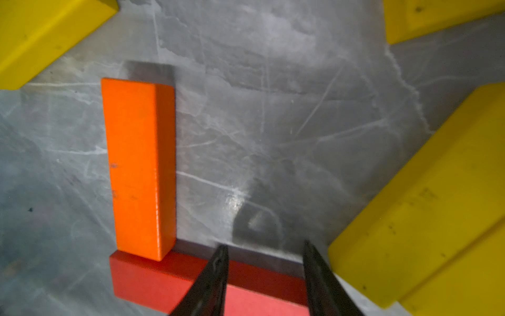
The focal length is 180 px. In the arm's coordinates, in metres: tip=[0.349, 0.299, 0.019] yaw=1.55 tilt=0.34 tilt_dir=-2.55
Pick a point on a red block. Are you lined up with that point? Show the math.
Red block: pixel (151, 283)
Spot straight below the gripper: (262, 247)
Gap right in the image: about -0.063 m
Gap up in the image: about -0.022 m
Image right, in the arm's axes = (cos(yaw), sin(yaw)) = (cos(1.55), sin(1.55)) = (0.021, 1.000)
Image up, in the arm's axes = (-sin(yaw), cos(yaw)) = (-1.000, 0.021)
Move = gap right * image right + gap up * image up = -0.063 * (0.021, 1.000) + (-0.022) * (-1.000, 0.021) = (0.021, -0.063) m
Goal = tip + move = (0.349, 0.299) + (0.021, -0.063) = (0.370, 0.236) m
Distance to move = sqrt(0.021^2 + (-0.063)^2) = 0.066 m
Lined up (within 0.02 m)? 0.066 >= 0.02, so no
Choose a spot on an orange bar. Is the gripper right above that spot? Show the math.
Orange bar: pixel (139, 104)
Spot straight below the gripper: (262, 247)
Gap right in the image: about -0.055 m
Gap up in the image: about 0.073 m
Image right, in the arm's axes = (cos(yaw), sin(yaw)) = (cos(1.55), sin(1.55)) = (0.021, 1.000)
Image up, in the arm's axes = (-sin(yaw), cos(yaw)) = (-1.000, 0.021)
Move = gap right * image right + gap up * image up = -0.055 * (0.021, 1.000) + 0.073 * (-1.000, 0.021) = (-0.074, -0.053) m
Goal = tip + move = (0.349, 0.299) + (-0.074, -0.053) = (0.275, 0.246) m
Distance to move = sqrt((-0.074)^2 + (-0.053)^2) = 0.091 m
Lined up (within 0.02 m)? 0.091 >= 0.02, so no
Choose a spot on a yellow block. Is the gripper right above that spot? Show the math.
Yellow block: pixel (414, 18)
Spot straight below the gripper: (262, 247)
Gap right in the image: about 0.052 m
Gap up in the image: about 0.097 m
Image right, in the arm's axes = (cos(yaw), sin(yaw)) = (cos(1.55), sin(1.55)) = (0.021, 1.000)
Image up, in the arm's axes = (-sin(yaw), cos(yaw)) = (-1.000, 0.021)
Move = gap right * image right + gap up * image up = 0.052 * (0.021, 1.000) + 0.097 * (-1.000, 0.021) = (-0.096, 0.054) m
Goal = tip + move = (0.349, 0.299) + (-0.096, 0.054) = (0.253, 0.353) m
Distance to move = sqrt((-0.096)^2 + 0.054^2) = 0.110 m
Lined up (within 0.02 m)? 0.110 >= 0.02, so no
